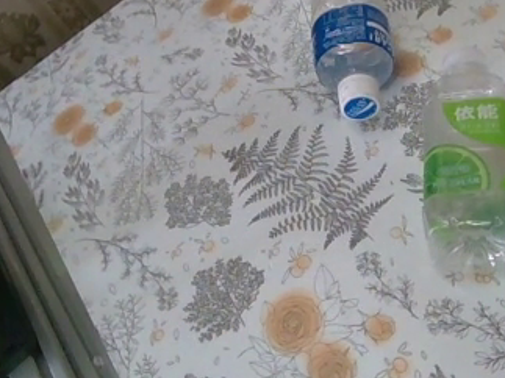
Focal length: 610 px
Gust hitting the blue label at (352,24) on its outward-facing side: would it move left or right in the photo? left
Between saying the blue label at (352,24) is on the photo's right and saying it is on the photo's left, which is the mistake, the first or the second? the second
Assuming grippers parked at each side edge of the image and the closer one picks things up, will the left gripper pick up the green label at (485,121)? no
